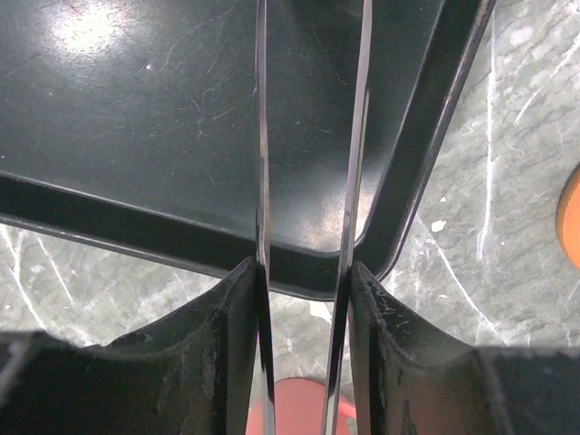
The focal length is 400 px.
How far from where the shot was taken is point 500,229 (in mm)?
206

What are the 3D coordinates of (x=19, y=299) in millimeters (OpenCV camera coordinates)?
(-174, 53, 268)

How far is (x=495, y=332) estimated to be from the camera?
0.765 ft

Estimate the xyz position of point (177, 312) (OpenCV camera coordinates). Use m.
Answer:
(-0.027, 0.023, 0.096)

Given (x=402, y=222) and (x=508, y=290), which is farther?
(x=508, y=290)

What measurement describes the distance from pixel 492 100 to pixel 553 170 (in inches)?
1.98

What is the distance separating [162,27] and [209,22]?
22mm

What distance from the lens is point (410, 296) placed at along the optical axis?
0.756 ft

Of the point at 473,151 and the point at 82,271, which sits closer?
the point at 473,151

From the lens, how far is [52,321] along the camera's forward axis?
10.75 inches

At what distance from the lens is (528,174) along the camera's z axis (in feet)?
0.632

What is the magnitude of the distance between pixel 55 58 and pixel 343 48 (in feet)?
0.459

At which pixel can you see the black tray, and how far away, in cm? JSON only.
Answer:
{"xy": [117, 117], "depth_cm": 20.9}

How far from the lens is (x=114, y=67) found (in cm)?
19.9

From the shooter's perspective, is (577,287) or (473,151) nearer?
(473,151)

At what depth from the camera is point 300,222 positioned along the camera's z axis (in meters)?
0.219

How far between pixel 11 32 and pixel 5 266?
14.0cm

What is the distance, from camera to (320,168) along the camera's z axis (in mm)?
205
